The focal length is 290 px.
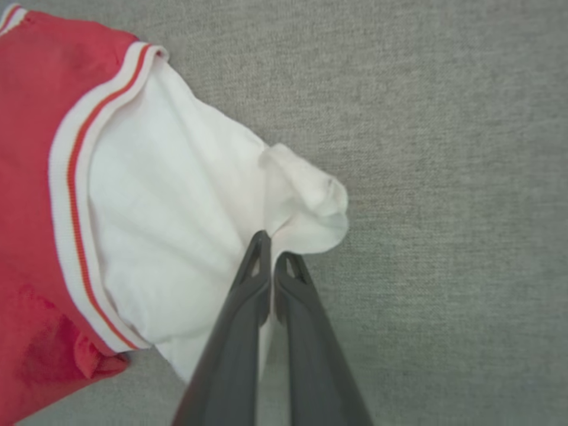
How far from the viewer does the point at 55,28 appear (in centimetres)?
12.9

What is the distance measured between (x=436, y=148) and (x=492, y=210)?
29 mm

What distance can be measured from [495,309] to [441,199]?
0.04 m

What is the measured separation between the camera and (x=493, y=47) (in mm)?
107

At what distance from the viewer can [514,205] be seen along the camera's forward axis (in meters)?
0.11

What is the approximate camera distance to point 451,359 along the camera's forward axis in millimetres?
112

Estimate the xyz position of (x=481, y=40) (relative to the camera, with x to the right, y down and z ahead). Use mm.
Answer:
(72, -63, 108)

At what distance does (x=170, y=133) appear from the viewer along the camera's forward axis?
0.393 ft

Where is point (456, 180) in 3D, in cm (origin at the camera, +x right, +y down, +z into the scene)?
(6.2, -1.2, 10.9)

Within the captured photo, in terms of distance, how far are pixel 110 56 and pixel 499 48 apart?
0.516 feet

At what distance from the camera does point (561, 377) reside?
106 millimetres

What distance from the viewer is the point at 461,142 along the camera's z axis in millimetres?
109

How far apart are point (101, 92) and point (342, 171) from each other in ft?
0.36

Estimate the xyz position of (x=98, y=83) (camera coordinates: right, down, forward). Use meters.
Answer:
(-0.083, -0.058, 0.122)

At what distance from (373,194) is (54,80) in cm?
15.1

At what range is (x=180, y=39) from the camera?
126 mm

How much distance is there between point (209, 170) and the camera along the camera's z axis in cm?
11.7

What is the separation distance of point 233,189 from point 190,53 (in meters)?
0.07
